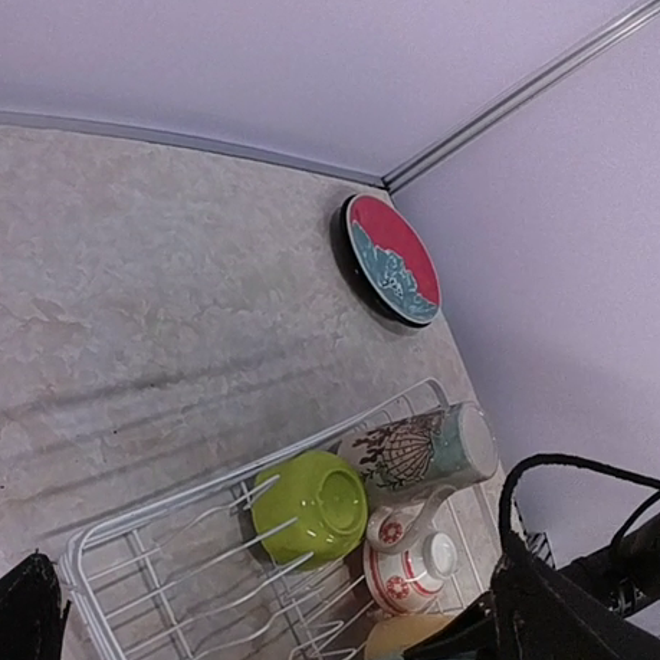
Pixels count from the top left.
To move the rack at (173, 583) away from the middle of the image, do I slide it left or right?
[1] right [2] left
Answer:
[2] left
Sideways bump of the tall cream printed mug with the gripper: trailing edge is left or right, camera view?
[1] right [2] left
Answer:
[2] left
